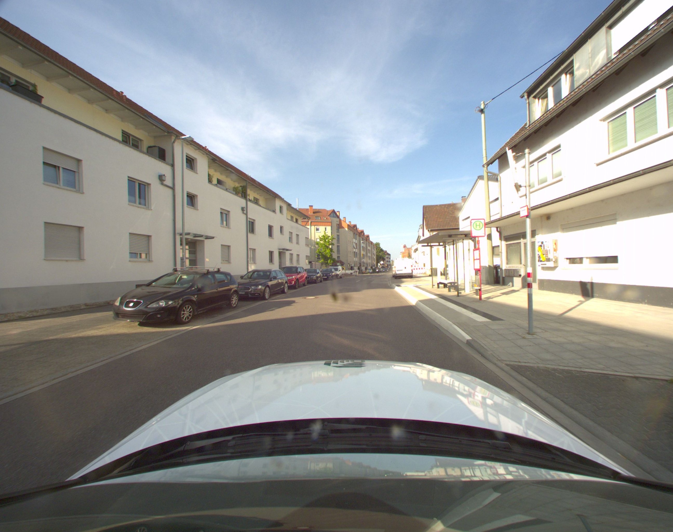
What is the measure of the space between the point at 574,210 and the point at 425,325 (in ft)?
23.8

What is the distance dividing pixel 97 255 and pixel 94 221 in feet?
4.76

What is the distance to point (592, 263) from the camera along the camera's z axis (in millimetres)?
8308

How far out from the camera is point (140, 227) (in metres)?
12.9

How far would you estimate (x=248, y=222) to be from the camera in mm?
22554

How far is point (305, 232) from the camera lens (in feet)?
124

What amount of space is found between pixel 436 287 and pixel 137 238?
15.9m

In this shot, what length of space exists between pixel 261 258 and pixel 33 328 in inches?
735

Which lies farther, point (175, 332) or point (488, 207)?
point (488, 207)

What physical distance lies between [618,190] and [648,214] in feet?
2.96

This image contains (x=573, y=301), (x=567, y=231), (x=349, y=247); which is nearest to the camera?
(x=573, y=301)

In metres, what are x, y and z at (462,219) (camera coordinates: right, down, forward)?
(10.10, -3.68, 21.03)

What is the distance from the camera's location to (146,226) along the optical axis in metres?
13.1

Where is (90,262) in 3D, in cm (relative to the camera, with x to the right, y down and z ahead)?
(-1062, -8, 1066)

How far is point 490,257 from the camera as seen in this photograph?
13584 mm

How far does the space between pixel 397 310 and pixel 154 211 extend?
13791mm

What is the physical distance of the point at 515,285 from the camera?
39.4 feet

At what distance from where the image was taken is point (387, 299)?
1122 centimetres

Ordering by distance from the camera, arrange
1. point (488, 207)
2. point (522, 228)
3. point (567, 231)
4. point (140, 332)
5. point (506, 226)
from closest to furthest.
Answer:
point (140, 332) < point (567, 231) < point (522, 228) < point (506, 226) < point (488, 207)

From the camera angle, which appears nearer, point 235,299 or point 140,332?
point 140,332

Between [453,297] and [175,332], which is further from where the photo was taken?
[453,297]

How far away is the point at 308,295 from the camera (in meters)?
13.2

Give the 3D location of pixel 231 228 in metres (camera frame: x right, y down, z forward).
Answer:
(-8.83, -2.83, 20.23)
